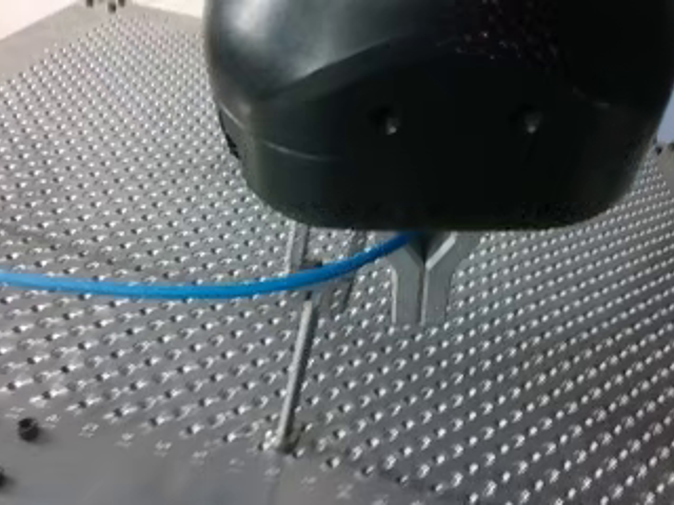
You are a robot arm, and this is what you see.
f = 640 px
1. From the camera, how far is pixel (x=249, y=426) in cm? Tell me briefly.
Looks like 36.7 cm.
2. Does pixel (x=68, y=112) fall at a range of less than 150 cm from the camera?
Yes
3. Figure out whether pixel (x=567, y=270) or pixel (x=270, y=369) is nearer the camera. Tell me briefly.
Pixel (x=270, y=369) is closest.
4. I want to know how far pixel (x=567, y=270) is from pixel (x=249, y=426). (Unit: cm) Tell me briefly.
approx 33.4 cm
